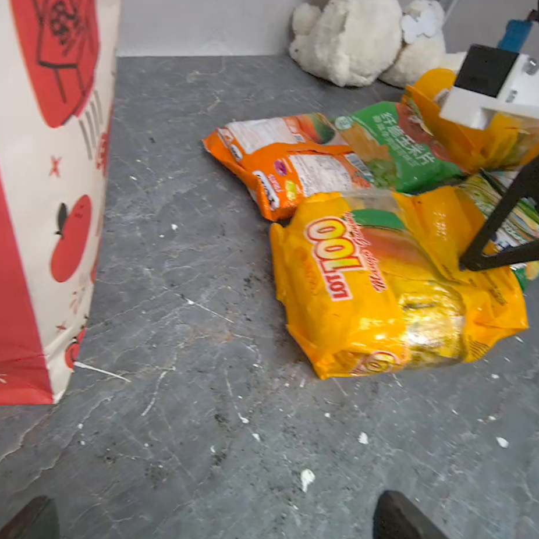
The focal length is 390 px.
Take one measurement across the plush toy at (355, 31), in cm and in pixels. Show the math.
Real span ≈ 15.8 cm
Opposite edges: (305, 3), (396, 54)
Span in pixels = √((396 − 305)² + (54 − 3)²) = 104 px
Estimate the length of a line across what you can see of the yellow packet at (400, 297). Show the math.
Real span ≈ 14.1 cm
Opposite edges: (387, 191), (409, 368)
Span in pixels = √((409 − 387)² + (368 − 191)²) = 178 px
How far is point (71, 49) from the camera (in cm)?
12.6
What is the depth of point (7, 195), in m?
0.129
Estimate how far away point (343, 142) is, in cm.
43.0
